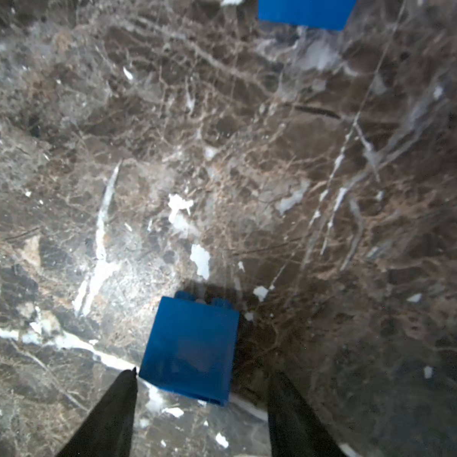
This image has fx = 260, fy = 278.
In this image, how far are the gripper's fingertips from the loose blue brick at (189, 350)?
Looks like 1.2 cm.
